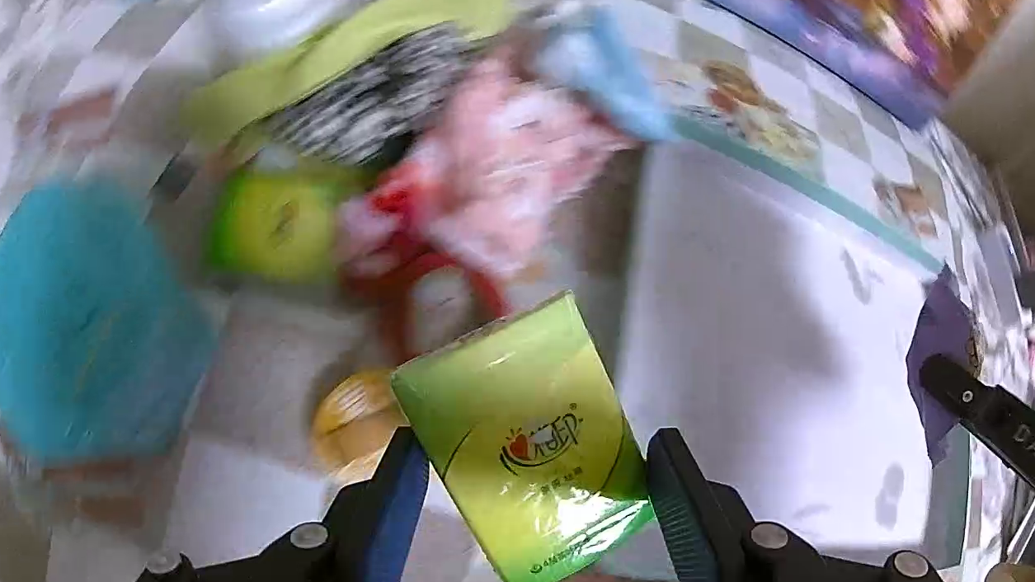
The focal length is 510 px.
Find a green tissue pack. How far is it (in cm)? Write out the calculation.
Position in the image: (515, 411)
Endpoints: (447, 489), (621, 409)
Apparent size = sqrt((621 - 447)**2 + (489 - 409)**2) = 192 px
True size ~ 4.3 cm
Depth = focal length * true size / apparent size = 510 * 4.3 / 192 = 11.4 cm
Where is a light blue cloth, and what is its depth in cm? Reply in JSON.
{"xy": [102, 396], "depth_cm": 10.5}
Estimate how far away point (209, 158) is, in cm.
21.3
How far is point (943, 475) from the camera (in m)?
0.270
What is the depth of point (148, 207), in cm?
19.7
